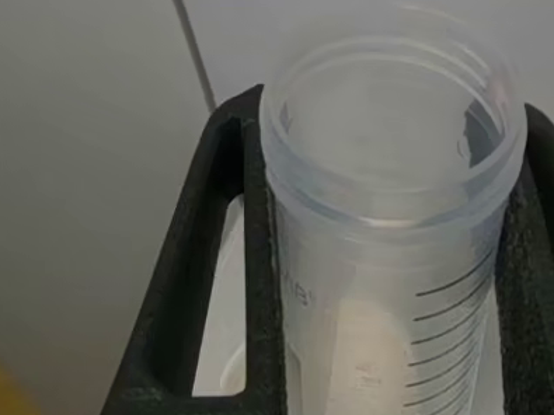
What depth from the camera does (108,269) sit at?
0.747 metres

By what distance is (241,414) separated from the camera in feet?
0.259

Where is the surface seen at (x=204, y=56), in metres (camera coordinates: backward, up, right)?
(-0.468, 0.079, -0.038)

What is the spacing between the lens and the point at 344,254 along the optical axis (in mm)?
112

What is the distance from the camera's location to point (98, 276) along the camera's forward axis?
0.773 metres

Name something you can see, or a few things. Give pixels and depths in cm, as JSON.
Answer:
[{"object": "empty-looking graduated test tube", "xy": [389, 264], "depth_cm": 11.1}]

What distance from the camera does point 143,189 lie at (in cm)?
61.5

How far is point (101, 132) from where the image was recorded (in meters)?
0.572

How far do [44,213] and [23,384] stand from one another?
493 mm

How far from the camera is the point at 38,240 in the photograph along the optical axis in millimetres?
763

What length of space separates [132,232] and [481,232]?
1.900 feet

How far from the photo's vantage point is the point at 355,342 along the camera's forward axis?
0.124m

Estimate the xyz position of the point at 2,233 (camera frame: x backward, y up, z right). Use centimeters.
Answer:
(-78.4, -2.1, -23.5)
